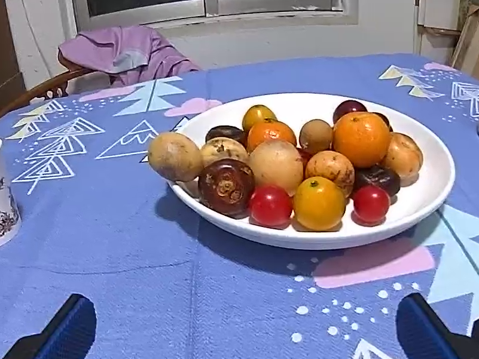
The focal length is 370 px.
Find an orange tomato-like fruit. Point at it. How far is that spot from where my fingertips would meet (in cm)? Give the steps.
Where the fingertips would meet: pixel (244, 292), depth: about 13.1 cm
Orange tomato-like fruit: pixel (362, 135), depth: about 27.3 cm
Forward = object depth - fingertip depth = 27.3 - 13.1 = 14.2 cm
Right of the fingertips: about 9.1 cm
Down from the fingertips: about -8.2 cm
Total distance = sqrt(forward^2 + right^2 + down^2) = sqrt(14.2^2 + 9.1^2 + (-8.2)^2) = 18.8 cm
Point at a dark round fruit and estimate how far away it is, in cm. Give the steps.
Pixel: (225, 183)
Edges: (198, 175), (250, 194)
Apparent span = sqrt((250 - 198)^2 + (194 - 175)^2) = 55 px
Real span: about 4.1 cm
Depth = focal length * real span / apparent span = 370 * 4.1 / 55 = 27.6 cm
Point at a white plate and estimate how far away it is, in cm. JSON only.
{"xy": [435, 178], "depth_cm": 29.0}
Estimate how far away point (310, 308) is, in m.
0.220
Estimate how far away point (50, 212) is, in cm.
31.8
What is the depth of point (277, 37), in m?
1.366
